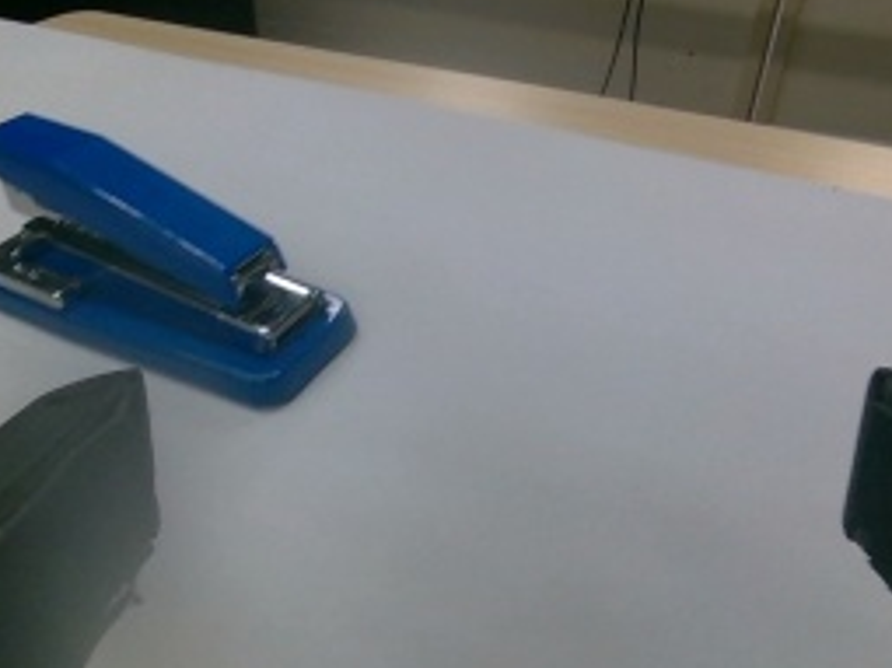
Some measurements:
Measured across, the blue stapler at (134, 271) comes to 0.06 m.
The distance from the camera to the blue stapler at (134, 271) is 0.24 m.
